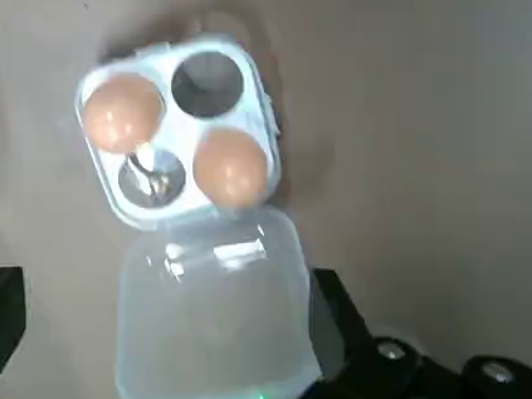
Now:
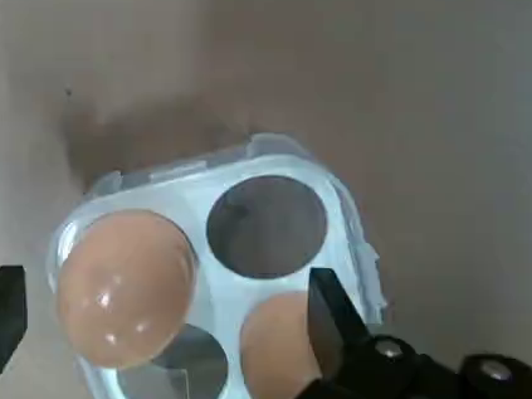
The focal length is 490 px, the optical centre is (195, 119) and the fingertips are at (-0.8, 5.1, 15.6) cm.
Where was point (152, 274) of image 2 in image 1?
[135, 102]
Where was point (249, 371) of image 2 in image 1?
[198, 177]
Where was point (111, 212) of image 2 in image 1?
[113, 73]
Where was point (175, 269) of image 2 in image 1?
[149, 102]
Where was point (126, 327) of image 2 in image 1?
[121, 131]
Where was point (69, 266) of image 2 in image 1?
[89, 102]
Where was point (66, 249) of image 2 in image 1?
[87, 95]
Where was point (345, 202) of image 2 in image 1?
[253, 69]
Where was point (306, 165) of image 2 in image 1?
[230, 44]
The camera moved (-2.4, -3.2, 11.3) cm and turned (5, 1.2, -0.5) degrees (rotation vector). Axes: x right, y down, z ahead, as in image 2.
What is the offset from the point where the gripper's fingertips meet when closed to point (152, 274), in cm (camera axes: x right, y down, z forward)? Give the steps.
Same point in image 1: (135, 102)
Lens distortion: small
Without the rotation = (135, 102) rotated by (-5, -1.2, 0.5) degrees = (124, 144)
Shift in y = 144 - 274 = -130 px
Pixels from centre = 144 - 119 = 25 px
Depth = (focal length × move down - pixels from centre × move ahead) / shift = (490 × (-3.2) - 25 × 11.3) / (-130) = (-1568 - 282.5) / (-130) = -1850.5 / (-130) = 14.2 cm
Right of the camera = (x - centre x) × depth / focal length = (152 - 195) × 14.2 / 490 = -1.2 cm
Down from the camera = (y - centre y) × depth / focal length = (274 - 119) × 14.2 / 490 = 4.5 cm
From the fingertips = (right, down, depth) - fingertips = (-1.2, 4.5, 14.2) - (-0.8, 5.1, 15.6) = (-0.4, -0.6, -1.4) cm
If I closed now, would that point be between the fingertips? yes
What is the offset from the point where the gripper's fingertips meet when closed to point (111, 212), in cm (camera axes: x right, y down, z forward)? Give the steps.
Same point in image 1: (113, 73)
Lens distortion: small
Without the rotation = (113, 73) rotated by (-5, -1.2, 0.5) degrees = (103, 115)
Shift in y = 115 - 212 = -97 px
Pixels from centre = 115 - 119 = -4 px
Depth = (focal length × move down - pixels from centre × move ahead) / shift = (490 × (-3.2) - (-4) × 11.3) / (-97) = (-1568 - (-45.2)) / (-97) = -1522.8 / (-97) = 15.7 cm
Right of the camera = (x - centre x) × depth / focal length = (111 - 195) × 15.7 / 490 = -2.7 cm
Down from the camera = (y - centre y) × depth / focal length = (212 - 119) × 15.7 / 490 = 3.0 cm
From the fingertips = (right, down, depth) - fingertips = (-2.7, 3.0, 15.7) - (-0.8, 5.1, 15.6) = (-1.9, -2.1, 0.1) cm
If I closed now, would that point be between the fingertips? no
